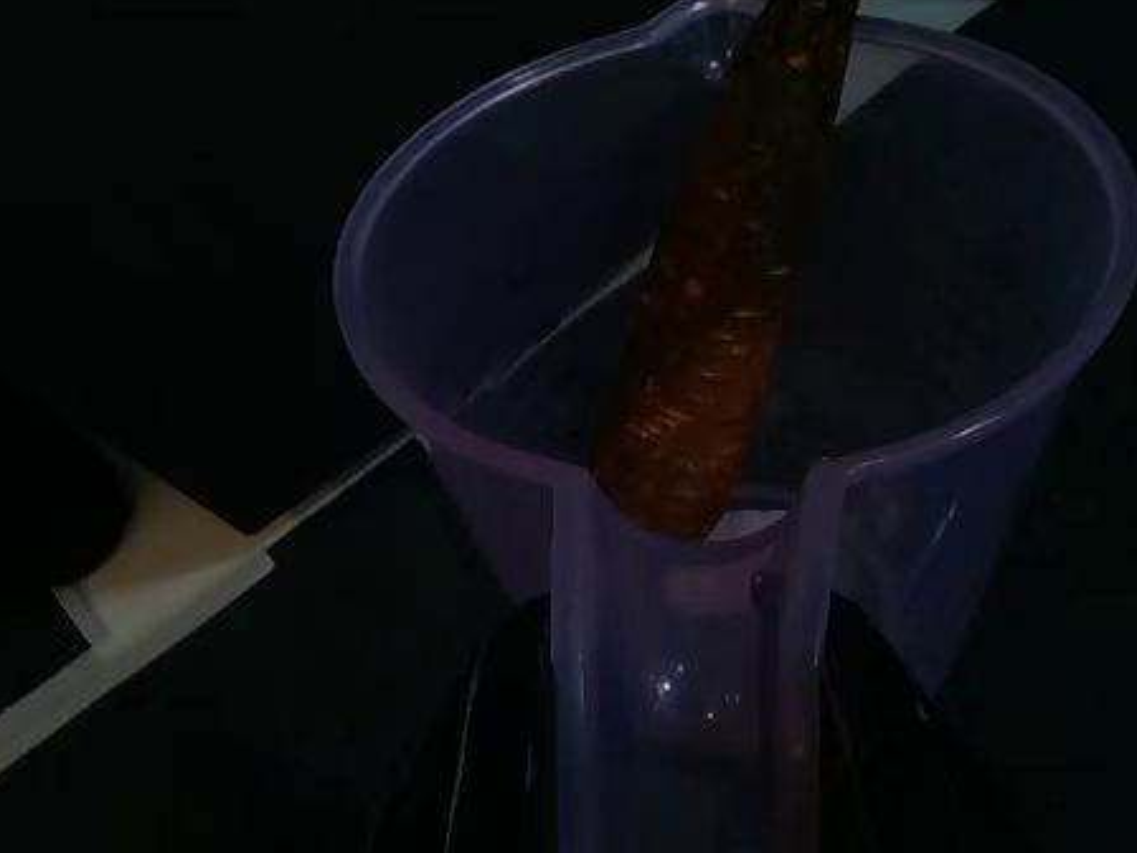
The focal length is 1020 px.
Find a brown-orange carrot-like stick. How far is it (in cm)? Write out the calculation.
Pixel: (676, 432)
Opposite edges: (685, 193), (807, 229)
Apparent size = sqrt((807 - 685)**2 + (229 - 193)**2) = 127 px
Physical size ~ 1.6 cm
Depth = focal length * physical size / apparent size = 1020 * 1.6 / 127 = 12.9 cm
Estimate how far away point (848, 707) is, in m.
0.083
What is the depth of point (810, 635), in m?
0.088
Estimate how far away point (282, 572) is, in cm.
63.4
